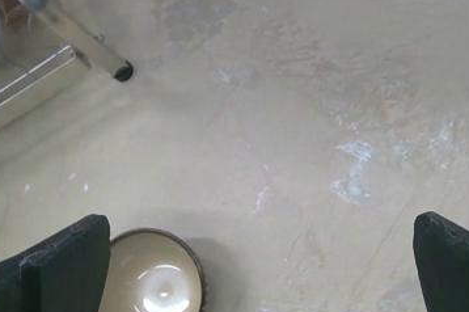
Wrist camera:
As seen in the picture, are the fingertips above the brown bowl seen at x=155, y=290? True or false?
true
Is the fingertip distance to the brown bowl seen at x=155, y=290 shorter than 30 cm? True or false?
false
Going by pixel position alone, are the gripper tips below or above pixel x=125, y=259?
above
